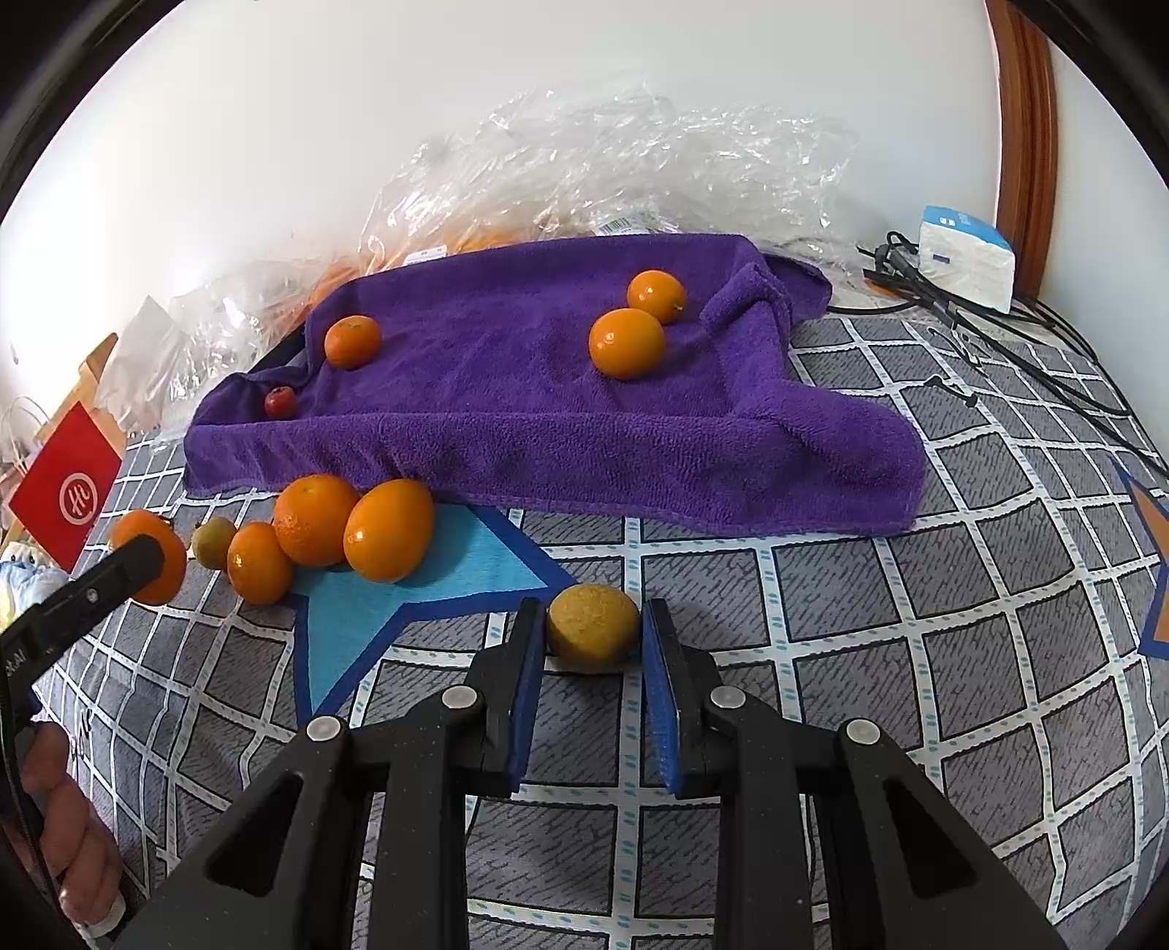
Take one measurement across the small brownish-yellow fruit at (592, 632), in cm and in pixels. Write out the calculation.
Physical span ≈ 2.1 cm
Endpoints: (590, 667), (596, 584)
Apparent span = √((596 − 590)² + (667 − 584)²) = 83 px
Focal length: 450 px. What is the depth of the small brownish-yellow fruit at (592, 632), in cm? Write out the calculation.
Distance = focal length × physical span ÷ apparent span = 450 × 2.1 ÷ 83 = 11.4 cm
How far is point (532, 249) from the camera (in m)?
0.283
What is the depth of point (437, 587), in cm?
14.8
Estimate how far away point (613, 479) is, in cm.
14.4
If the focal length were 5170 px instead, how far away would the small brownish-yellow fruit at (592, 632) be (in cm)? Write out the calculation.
Distance = focal length × physical span ÷ apparent span = 5170 × 2.1 ÷ 83 = 130.8 cm
